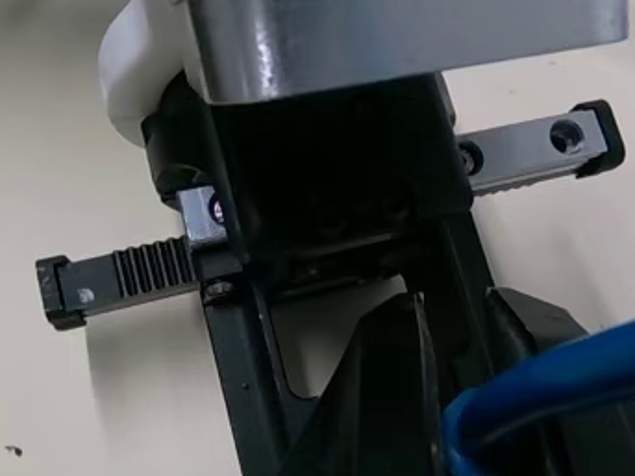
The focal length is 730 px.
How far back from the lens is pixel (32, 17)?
roughly 191 mm
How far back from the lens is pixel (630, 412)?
roughly 69 mm
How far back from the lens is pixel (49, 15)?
roughly 192 mm
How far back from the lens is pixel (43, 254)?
roughly 159 mm
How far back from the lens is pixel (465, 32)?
roughly 68 mm
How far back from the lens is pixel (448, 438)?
roughly 79 mm
